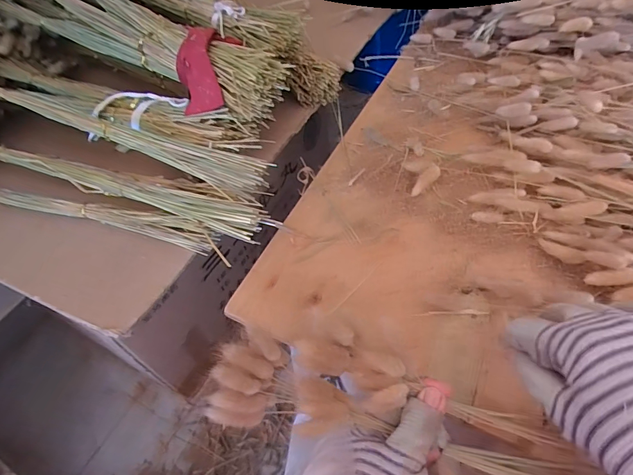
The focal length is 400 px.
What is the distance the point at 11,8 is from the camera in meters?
0.592

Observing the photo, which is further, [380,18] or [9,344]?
[9,344]

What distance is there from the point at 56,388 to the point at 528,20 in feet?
4.237

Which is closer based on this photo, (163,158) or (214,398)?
(214,398)

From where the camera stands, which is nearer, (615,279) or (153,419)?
(615,279)

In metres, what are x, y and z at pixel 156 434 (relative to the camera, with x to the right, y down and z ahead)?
(-0.361, 0.445, 0.899)

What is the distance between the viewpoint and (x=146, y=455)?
0.881 m

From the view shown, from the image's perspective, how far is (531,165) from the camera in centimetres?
41.6

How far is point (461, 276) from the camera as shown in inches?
16.24

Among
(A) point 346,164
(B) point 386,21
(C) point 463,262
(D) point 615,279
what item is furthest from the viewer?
(B) point 386,21

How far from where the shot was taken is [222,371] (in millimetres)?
282

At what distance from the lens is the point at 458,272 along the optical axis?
41.7 centimetres

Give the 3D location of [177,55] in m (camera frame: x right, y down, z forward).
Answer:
(-0.170, -0.223, 0.487)

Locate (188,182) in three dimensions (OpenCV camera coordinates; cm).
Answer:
(-15.1, -6.5, 46.7)

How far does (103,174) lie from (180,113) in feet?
0.384

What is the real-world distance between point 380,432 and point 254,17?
1.671 ft

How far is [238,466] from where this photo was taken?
0.837 metres

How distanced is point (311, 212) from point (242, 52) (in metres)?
0.206

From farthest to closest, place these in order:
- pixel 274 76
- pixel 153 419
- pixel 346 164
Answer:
1. pixel 153 419
2. pixel 346 164
3. pixel 274 76

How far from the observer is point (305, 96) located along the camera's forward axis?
595mm

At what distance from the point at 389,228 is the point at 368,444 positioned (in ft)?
0.803

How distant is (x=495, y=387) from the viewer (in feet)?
1.131

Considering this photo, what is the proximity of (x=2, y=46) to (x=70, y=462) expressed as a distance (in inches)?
33.41
